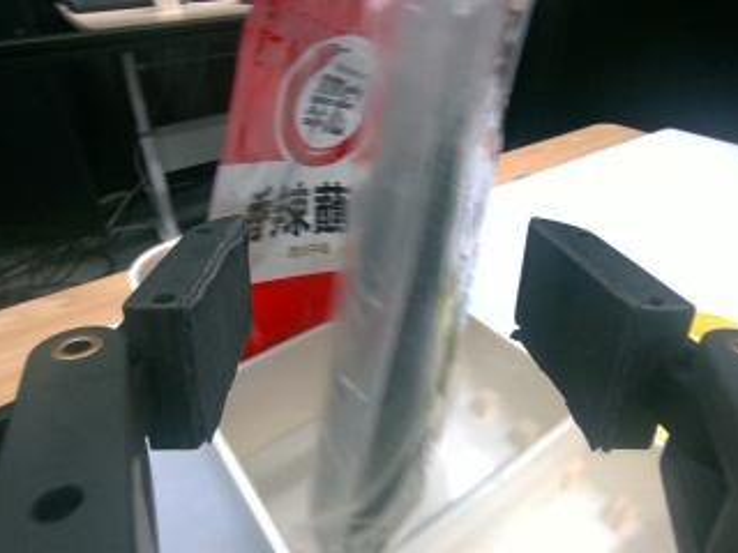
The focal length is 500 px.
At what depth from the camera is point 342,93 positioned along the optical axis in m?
0.235

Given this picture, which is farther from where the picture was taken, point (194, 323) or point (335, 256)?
point (335, 256)

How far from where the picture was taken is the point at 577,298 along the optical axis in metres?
0.088

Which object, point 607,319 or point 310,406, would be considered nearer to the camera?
point 607,319

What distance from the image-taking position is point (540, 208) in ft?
1.526

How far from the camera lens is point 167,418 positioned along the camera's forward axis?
7.6cm

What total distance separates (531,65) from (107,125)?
1346mm

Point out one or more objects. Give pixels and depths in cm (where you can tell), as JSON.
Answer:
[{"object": "red packet", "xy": [298, 148], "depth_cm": 22.3}, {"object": "clear packet", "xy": [420, 266]}]

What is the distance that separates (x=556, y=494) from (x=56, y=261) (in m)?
1.741

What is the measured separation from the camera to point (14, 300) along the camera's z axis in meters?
1.398

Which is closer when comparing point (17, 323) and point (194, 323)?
point (194, 323)

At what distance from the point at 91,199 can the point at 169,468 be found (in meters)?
1.520

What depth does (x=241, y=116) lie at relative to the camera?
0.577 feet

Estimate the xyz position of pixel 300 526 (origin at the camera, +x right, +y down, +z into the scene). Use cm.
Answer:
(-2.9, 10.5, 20.9)

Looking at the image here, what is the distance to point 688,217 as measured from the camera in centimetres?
45.3

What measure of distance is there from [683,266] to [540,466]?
0.274 metres

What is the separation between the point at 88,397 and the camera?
0.062 meters

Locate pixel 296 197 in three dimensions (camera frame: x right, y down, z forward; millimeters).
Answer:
(-35, -38, 238)
